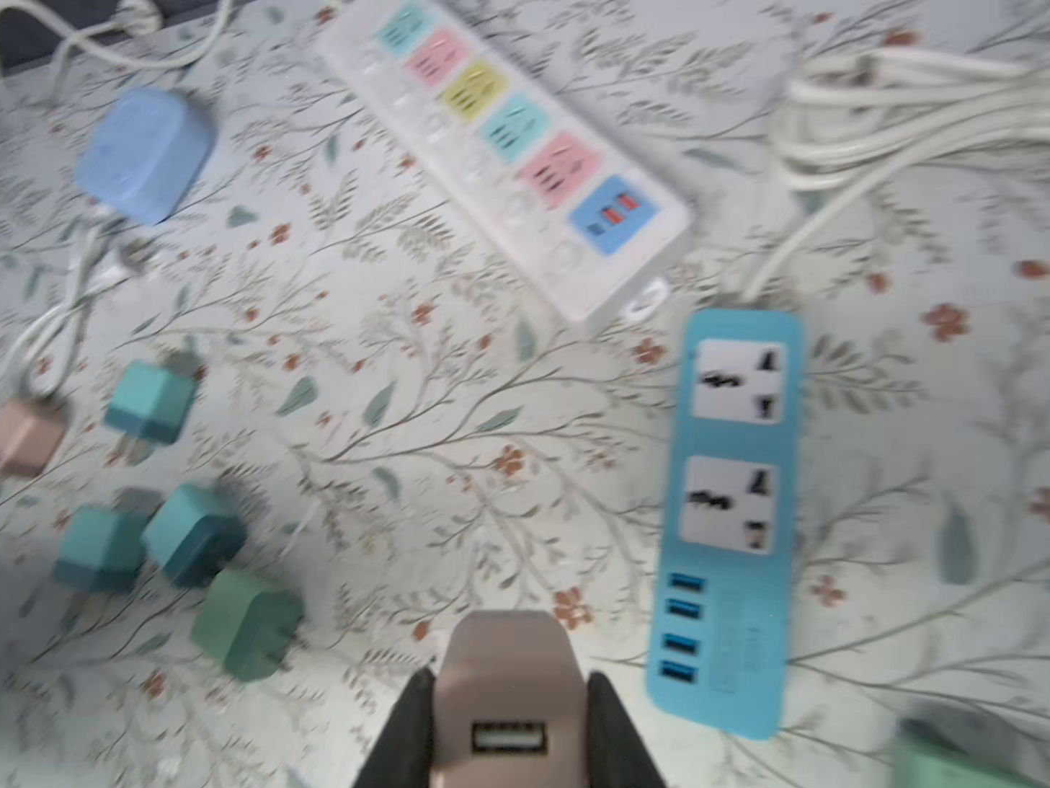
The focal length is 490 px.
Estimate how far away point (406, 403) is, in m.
0.288
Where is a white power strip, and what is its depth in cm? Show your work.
Location: (588, 223)
Endpoints: (455, 202), (556, 101)
Size in pixels = √((556 − 455)² + (202 − 101)²) = 143 px
Actual size ≈ 7.7 cm
Distance from the camera = focal length × actual size / size in pixels = 490 × 7.7 / 143 = 26.4 cm
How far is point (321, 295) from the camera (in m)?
0.329
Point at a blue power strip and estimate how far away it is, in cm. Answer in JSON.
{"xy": [718, 647], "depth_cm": 18.5}
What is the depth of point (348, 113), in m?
0.366
